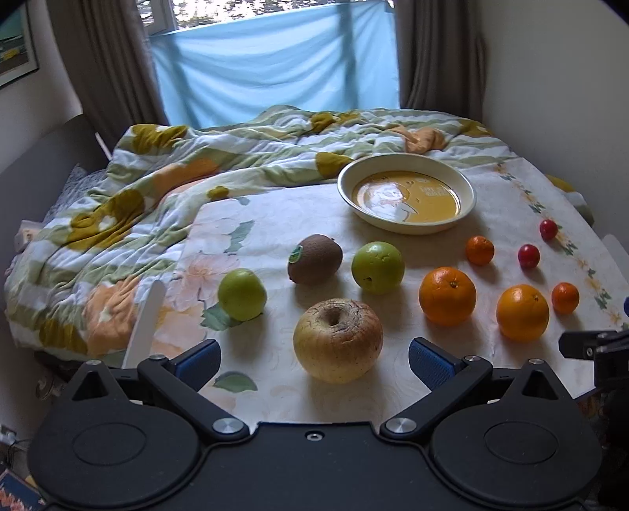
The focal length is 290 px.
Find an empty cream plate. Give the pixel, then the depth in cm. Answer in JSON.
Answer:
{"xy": [468, 188], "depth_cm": 36.6}

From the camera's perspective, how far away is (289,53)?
3.889ft

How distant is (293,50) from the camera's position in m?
1.176

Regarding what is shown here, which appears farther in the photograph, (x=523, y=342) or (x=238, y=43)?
(x=238, y=43)

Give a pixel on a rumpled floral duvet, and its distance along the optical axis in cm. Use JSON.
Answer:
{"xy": [177, 188], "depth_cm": 83.9}

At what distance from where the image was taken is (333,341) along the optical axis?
0.669 feet

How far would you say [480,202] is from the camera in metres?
0.387

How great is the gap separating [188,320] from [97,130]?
1583mm

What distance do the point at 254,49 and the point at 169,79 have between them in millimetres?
494

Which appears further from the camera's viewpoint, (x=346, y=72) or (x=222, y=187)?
(x=346, y=72)

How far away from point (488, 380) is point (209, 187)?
0.841m

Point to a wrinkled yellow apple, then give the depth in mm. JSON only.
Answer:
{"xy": [338, 340], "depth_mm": 203}

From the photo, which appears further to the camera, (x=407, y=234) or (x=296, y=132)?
(x=296, y=132)

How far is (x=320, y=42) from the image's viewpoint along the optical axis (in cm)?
115.1

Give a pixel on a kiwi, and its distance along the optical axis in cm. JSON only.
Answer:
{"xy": [314, 259], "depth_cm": 29.7}

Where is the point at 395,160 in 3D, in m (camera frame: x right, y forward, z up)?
(0.132, 0.444, 0.188)

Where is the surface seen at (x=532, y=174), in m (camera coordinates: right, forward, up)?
(0.415, 0.422, 0.191)

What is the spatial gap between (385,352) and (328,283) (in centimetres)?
10.0

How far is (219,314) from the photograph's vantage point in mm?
305

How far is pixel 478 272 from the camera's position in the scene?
30.1 cm

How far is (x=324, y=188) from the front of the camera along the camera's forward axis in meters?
0.449
